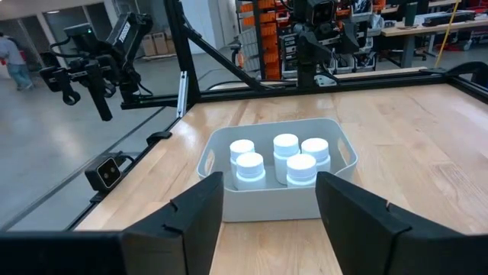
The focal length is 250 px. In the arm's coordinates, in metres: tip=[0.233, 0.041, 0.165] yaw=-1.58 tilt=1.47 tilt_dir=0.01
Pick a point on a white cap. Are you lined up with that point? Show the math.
White cap: at (285, 141)
Spot straight below the gripper: below the picture
Gap right in the picture ~ 0.031 m
Gap up in the picture ~ 0.225 m
Picture right, in the arm's axes = (cos(yaw), sin(yaw)) = (cos(-1.58), sin(-1.58)) = (-0.009, -1.000)
Picture up, in the arm's axes = (-sin(yaw), cos(yaw)) = (1.000, -0.009)
Move = gap right * picture right + gap up * picture up = 0.031 * (-0.009, -1.000) + 0.225 * (1.000, -0.009) = (0.225, -0.033) m
Target = tip + move = (0.233, 0.041) + (0.225, -0.033) = (0.458, 0.008) m
Length of the move = sqrt(0.225**2 + (-0.033)**2) = 0.227 m
Lined up (within 0.02 m)? 0.227 >= 0.02, so no
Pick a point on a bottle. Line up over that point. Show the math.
Bottle: at (300, 163)
Spot straight below the gripper: below the picture
Gap right in the picture ~ 0.040 m
Gap up in the picture ~ 0.164 m
Picture right, in the arm's axes = (cos(yaw), sin(yaw)) = (cos(-1.58), sin(-1.58)) = (-0.009, -1.000)
Picture up, in the arm's axes = (-sin(yaw), cos(yaw)) = (1.000, -0.009)
Move = gap right * picture right + gap up * picture up = 0.040 * (-0.009, -1.000) + 0.164 * (1.000, -0.009) = (0.164, -0.041) m
Target = tip + move = (0.233, 0.041) + (0.164, -0.041) = (0.397, 0.000) m
Length of the move = sqrt(0.164**2 + (-0.041)**2) = 0.169 m
Lined up already (within 0.02 m)? 0.169 >= 0.02, so no
